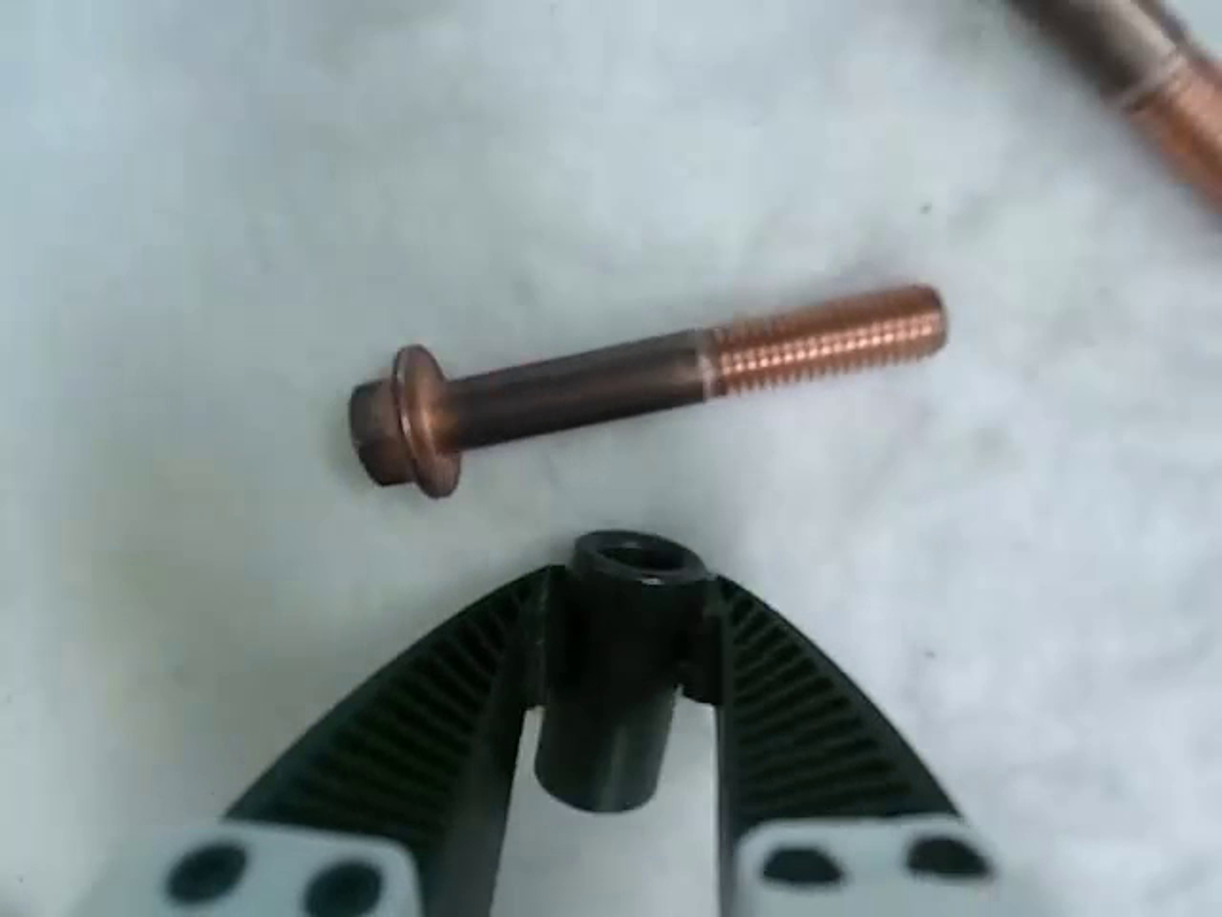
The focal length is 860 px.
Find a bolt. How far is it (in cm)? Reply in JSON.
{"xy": [640, 383], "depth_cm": 10.9}
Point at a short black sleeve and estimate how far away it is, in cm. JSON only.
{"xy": [615, 669], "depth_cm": 11.3}
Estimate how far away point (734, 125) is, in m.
0.11
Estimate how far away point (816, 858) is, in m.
0.07
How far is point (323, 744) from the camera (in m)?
0.09
